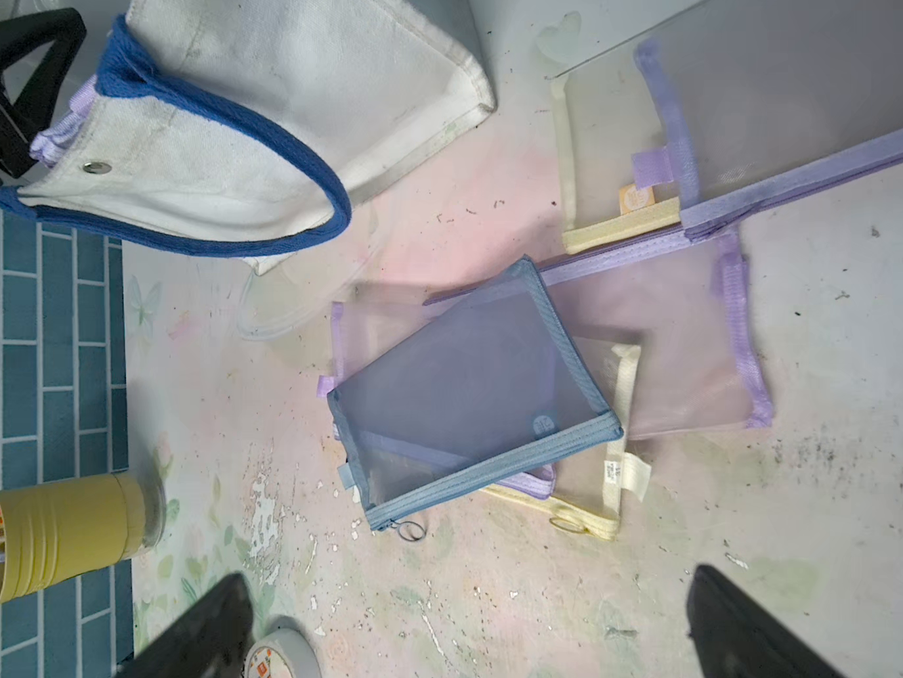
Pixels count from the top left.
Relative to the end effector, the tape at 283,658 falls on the left.
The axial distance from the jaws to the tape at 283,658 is 19 centimetres.
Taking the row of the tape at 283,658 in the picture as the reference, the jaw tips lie above it.
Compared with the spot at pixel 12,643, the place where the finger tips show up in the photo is higher.
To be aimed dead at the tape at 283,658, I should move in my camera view down.
